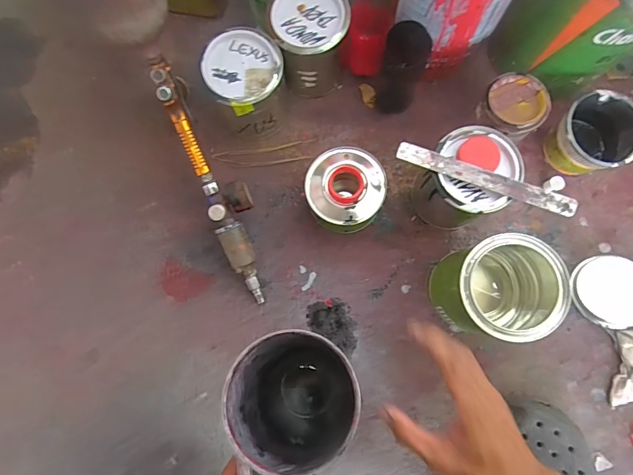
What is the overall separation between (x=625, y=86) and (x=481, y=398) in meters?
0.537

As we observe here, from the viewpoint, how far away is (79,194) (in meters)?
0.580

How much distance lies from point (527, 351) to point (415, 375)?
0.151 meters

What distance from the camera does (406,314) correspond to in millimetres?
523

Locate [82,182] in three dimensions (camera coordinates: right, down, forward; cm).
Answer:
(-34.9, -8.2, 58.3)

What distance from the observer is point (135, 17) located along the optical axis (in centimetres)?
42.3

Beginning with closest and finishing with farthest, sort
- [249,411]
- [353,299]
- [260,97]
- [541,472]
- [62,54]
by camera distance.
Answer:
[249,411], [541,472], [260,97], [353,299], [62,54]

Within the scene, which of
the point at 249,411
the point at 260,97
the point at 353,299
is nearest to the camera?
the point at 249,411

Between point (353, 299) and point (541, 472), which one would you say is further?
point (353, 299)

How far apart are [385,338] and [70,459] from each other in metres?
0.433

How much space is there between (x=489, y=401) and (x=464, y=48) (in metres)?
0.430

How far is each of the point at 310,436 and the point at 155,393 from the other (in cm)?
28.6

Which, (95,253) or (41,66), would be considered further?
(41,66)

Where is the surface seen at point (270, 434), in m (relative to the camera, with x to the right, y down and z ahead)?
(-0.034, 0.144, 0.285)

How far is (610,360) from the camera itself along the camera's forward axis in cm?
50.4

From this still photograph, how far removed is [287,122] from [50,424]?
515 mm

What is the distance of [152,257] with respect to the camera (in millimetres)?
548

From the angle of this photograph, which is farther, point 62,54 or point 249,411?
point 62,54

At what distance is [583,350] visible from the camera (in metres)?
0.509

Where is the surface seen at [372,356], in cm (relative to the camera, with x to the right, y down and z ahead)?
(7.4, 15.8, 51.6)

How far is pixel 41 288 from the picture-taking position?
0.546 metres

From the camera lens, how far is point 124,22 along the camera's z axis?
425 millimetres

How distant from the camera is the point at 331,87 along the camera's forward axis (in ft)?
1.914
